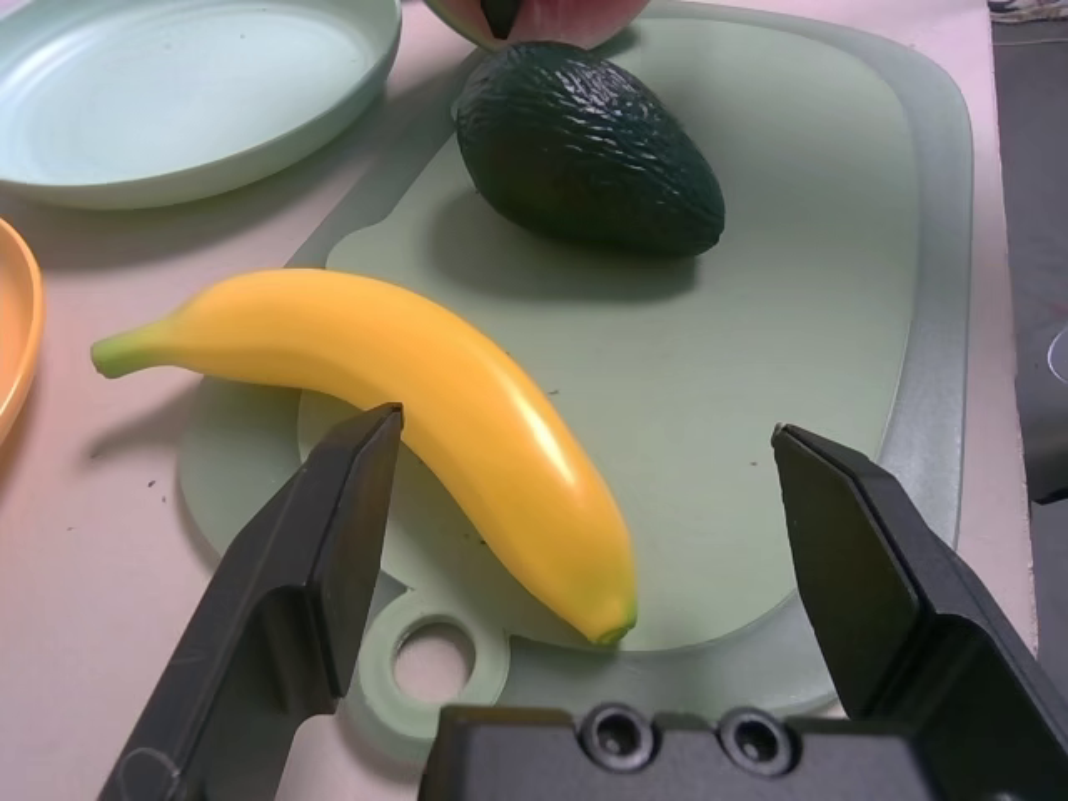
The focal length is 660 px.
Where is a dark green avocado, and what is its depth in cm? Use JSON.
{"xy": [573, 149], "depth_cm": 20.6}
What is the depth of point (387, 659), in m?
0.153
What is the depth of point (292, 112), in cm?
29.5
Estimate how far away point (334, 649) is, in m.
0.086
